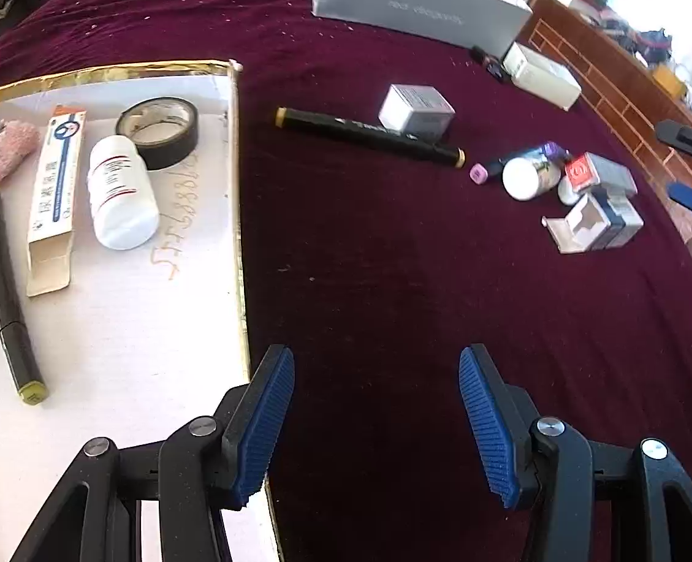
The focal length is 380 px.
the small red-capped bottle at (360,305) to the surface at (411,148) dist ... not in frame
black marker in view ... yes
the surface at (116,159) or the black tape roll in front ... the surface at (116,159)
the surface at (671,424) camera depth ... 19.8 cm
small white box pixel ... (418,108)
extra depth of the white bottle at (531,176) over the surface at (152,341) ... 10.0 cm
